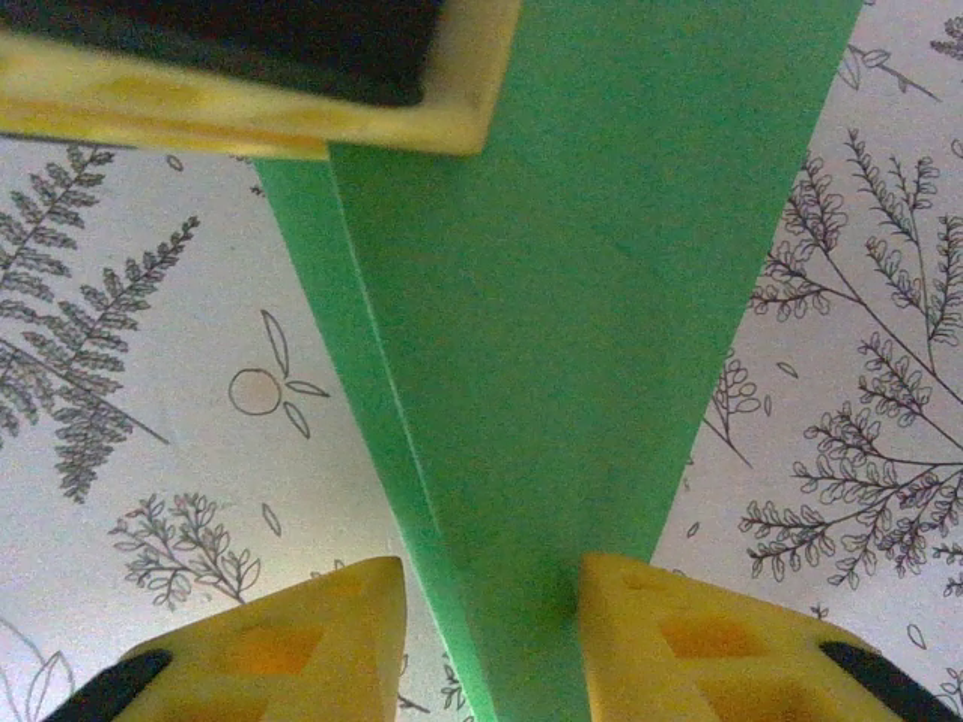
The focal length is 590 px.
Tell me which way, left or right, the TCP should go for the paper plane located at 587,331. Right
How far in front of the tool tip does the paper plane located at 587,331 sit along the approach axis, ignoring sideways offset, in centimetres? 1.3 centimetres
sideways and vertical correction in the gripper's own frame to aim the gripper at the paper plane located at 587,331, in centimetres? 1.4 centimetres right, then 3.8 centimetres up
